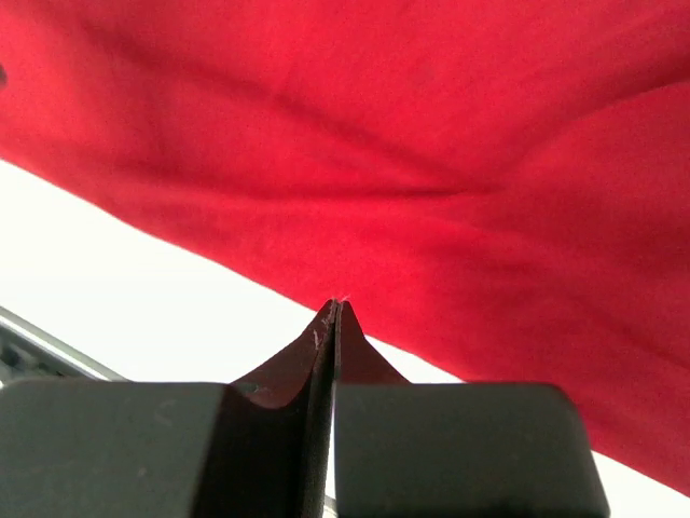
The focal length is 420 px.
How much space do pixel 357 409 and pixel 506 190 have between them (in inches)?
6.67

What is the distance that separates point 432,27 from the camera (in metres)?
0.175

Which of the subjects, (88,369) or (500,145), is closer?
(500,145)

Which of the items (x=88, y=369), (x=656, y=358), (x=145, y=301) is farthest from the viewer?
(x=88, y=369)

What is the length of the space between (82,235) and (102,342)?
9.9 centimetres

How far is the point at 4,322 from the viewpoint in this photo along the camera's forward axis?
0.409 m

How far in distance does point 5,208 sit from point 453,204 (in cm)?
37.3

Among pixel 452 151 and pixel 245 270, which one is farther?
pixel 245 270

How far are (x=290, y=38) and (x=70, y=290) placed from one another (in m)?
0.292

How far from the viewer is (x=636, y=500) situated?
0.212 m

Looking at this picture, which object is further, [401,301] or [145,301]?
[145,301]

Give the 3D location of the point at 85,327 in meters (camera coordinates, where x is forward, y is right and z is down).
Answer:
(0.365, -0.234, 0.062)

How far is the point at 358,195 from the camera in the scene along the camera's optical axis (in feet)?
0.702

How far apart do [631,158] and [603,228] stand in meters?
0.029

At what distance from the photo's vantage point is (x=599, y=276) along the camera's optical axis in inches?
7.01

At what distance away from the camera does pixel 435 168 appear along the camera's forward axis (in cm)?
19.4

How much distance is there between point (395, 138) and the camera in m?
0.197

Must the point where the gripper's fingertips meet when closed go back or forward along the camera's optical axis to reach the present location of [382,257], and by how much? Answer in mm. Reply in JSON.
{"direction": "forward", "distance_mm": 71}

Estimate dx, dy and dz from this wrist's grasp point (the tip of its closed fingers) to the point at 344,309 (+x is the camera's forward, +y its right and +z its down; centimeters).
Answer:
(-1.1, 0.3, -0.2)

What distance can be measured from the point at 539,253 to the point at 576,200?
0.090 feet

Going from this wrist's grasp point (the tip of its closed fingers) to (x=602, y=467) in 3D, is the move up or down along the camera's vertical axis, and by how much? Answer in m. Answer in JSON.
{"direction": "down", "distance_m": 0.089}

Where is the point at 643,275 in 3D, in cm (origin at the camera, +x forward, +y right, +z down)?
(17.0, 11.7, 0.8)

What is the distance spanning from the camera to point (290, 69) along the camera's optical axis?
0.676 feet

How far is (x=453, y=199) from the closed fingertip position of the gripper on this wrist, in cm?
8.2

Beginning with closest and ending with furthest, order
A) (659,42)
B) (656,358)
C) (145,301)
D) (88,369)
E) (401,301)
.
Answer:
(659,42)
(656,358)
(401,301)
(145,301)
(88,369)

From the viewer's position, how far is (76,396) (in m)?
0.034

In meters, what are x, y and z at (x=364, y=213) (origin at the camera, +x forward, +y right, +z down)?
(0.215, 0.005, -0.022)
